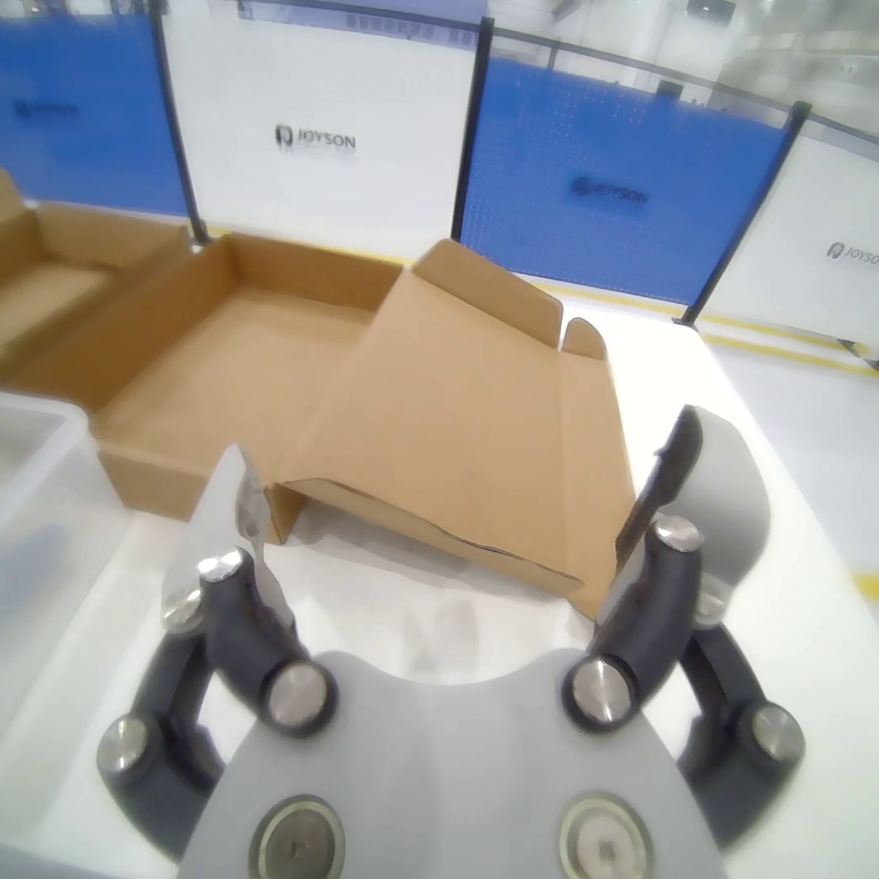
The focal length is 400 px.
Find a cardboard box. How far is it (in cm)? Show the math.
Position in the image: (424, 401)
Endpoints: (82, 324), (625, 453)
Span in pixels = √((625 - 82)² + (453 - 324)²) = 558 px
True span ≈ 48.7 cm
Depth = focal length × true span / span in pixels = 400 × 48.7 / 558 = 34.9 cm
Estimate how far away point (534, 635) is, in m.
0.26
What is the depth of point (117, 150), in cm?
205.3
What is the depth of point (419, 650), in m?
0.24
